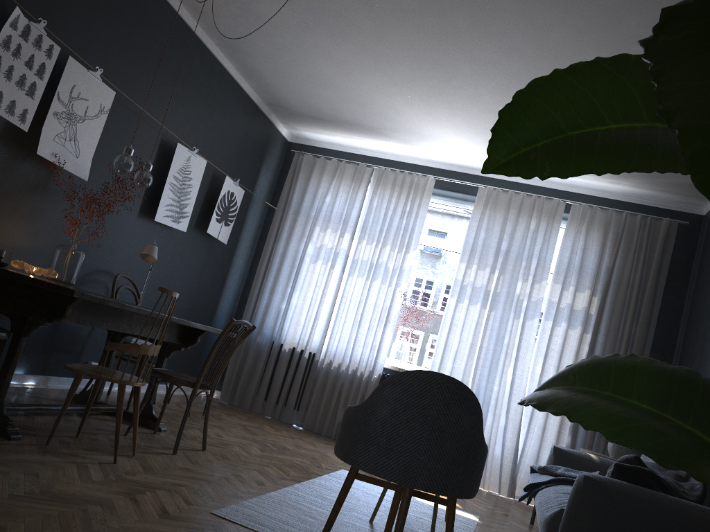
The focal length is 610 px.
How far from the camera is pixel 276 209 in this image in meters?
6.60

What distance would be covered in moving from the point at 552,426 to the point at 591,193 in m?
2.27

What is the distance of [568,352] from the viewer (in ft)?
18.2

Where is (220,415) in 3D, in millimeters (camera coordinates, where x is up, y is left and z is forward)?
(-1221, 1173, 5377)

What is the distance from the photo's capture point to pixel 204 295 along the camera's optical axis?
6.03 metres

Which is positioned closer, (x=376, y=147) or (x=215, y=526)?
(x=215, y=526)

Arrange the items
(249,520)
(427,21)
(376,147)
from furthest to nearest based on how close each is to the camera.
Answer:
1. (376,147)
2. (427,21)
3. (249,520)

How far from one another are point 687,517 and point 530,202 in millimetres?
4024

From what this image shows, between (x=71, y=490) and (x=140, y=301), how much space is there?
238 cm

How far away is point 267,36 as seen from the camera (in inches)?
189

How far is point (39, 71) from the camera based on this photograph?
11.7 feet

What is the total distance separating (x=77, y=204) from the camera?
4209 millimetres

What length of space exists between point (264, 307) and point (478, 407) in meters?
4.22

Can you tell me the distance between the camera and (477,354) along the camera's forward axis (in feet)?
18.9

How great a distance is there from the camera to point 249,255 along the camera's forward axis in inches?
264

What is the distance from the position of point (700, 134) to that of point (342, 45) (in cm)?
456

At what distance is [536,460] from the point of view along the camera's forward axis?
544cm

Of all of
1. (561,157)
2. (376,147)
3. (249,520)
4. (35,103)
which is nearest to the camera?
(561,157)

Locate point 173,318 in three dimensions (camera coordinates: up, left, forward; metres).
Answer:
(-0.24, 1.00, 3.38)

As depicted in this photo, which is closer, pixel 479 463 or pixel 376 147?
pixel 479 463

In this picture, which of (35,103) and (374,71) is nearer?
(35,103)

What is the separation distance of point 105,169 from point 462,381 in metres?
3.55

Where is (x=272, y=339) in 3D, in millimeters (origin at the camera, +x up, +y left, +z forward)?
(-663, 851, 6366)
